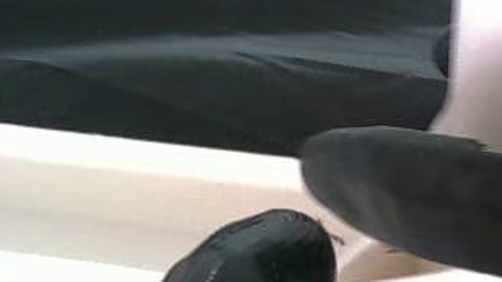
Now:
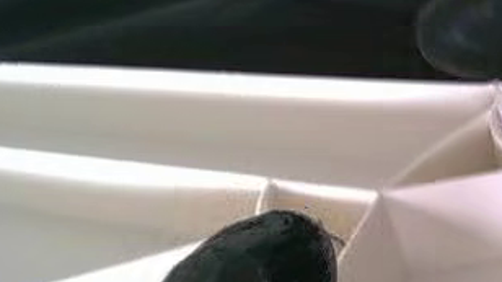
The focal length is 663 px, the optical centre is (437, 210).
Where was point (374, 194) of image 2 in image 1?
out of view
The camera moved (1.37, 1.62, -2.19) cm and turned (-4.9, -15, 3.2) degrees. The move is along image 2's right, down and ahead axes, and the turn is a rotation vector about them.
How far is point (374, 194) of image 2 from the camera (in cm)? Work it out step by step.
In image 1: out of view, so can't triangulate
Depth by eye ≈ 19.5 cm
